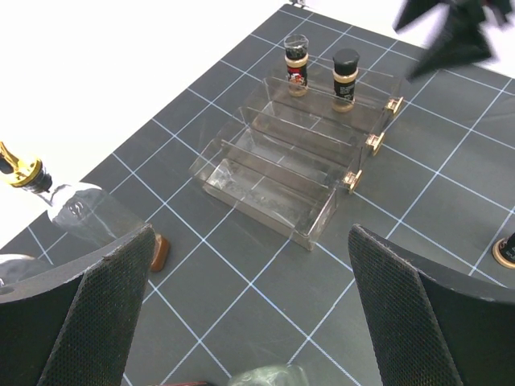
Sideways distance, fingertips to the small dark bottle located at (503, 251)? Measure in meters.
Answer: 0.316 m right
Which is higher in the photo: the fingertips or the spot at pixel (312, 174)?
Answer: the spot at pixel (312, 174)
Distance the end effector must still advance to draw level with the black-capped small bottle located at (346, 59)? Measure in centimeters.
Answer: 39.6 cm
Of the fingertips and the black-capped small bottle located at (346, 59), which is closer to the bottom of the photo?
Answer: the fingertips
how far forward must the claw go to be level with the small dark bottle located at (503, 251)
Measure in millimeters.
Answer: 115 mm
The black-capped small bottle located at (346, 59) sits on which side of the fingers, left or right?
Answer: right
